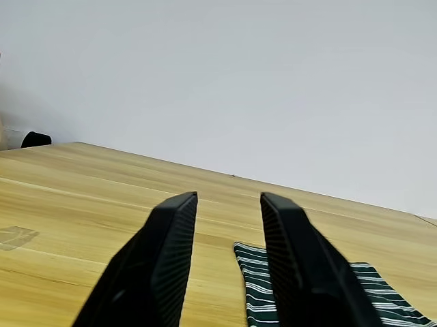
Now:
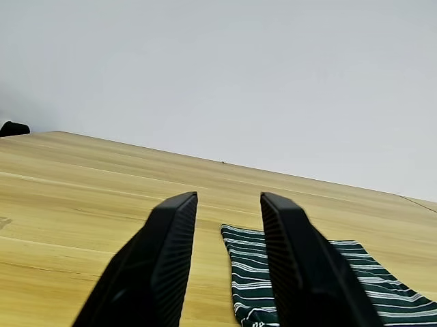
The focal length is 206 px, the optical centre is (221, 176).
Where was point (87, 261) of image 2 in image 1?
hidden
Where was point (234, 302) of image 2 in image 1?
[249, 325]
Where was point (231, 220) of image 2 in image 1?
[243, 237]
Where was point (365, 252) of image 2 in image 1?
[378, 275]
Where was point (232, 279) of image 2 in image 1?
[246, 301]
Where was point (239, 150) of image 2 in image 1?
[250, 165]
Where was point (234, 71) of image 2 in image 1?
[248, 89]
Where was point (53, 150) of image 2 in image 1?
[75, 162]
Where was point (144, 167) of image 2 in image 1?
[159, 180]
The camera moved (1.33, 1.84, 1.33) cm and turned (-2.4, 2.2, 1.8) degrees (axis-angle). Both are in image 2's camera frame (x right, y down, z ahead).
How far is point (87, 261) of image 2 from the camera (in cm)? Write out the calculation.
In image 1: hidden, so can't triangulate
Estimated depth ≈ 24.4 cm
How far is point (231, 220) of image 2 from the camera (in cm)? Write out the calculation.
In image 1: (243, 237)
Lens distortion: small
Without the rotation = (243, 237) rotated by (2.4, -2.2, -1.8) degrees = (237, 227)
Parallax in y = 227 - 220 = 7 px, too small to triangulate
Estimated depth ≈ 41.6 cm
